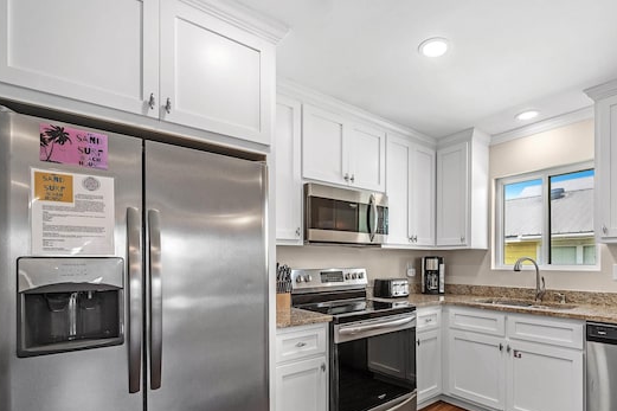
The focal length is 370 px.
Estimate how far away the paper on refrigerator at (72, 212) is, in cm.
125.2
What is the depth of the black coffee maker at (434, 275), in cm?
369.7
